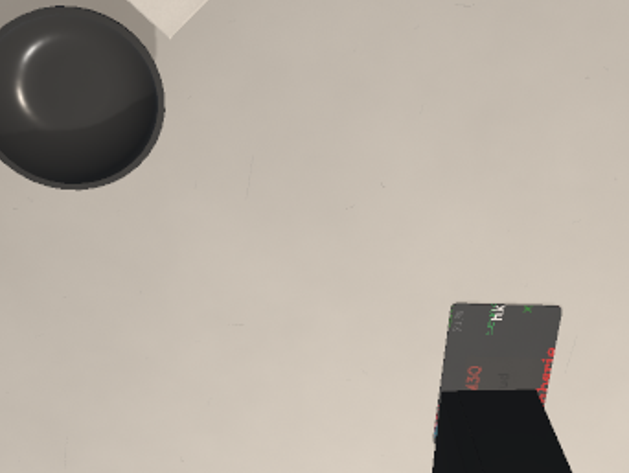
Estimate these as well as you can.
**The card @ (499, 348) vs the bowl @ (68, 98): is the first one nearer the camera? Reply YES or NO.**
NO

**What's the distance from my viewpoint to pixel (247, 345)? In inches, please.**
About 20.0 in from the camera.

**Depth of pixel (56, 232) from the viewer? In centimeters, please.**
47.2 cm from the camera.

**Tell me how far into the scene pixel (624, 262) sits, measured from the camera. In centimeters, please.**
Somewhere near 49.9 cm.

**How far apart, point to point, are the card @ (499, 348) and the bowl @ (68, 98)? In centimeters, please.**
roughly 24.3 cm

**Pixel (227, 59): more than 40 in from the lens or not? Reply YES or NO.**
NO

